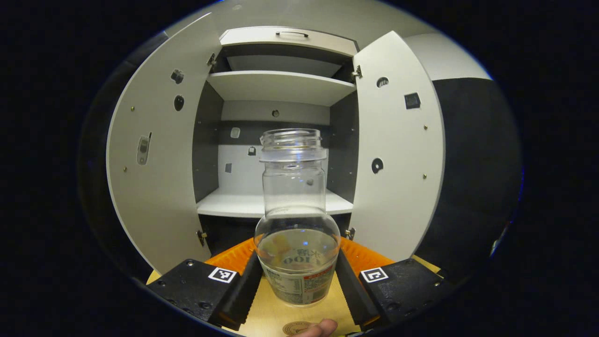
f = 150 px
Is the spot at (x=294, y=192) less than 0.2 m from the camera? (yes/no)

yes

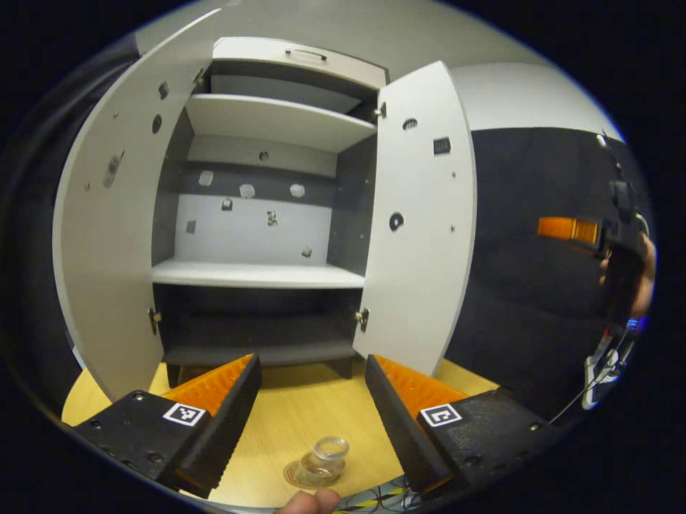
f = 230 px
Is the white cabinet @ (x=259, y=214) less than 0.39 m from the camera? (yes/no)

no

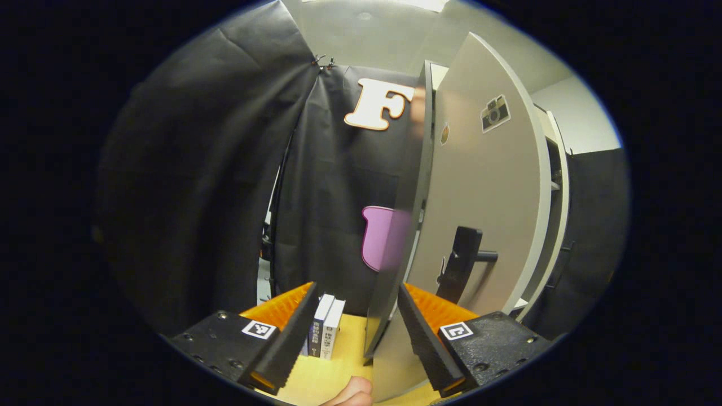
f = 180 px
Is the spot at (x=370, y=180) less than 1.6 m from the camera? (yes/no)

yes

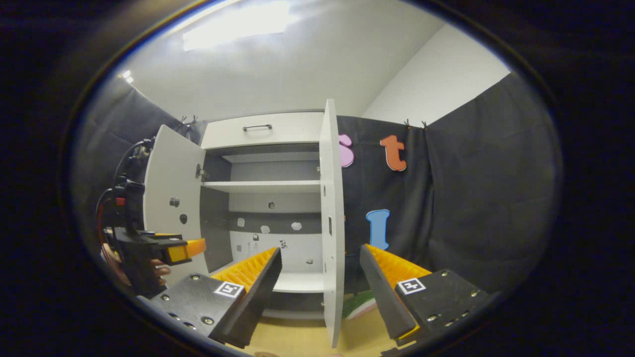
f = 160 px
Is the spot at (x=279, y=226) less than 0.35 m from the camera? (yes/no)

no

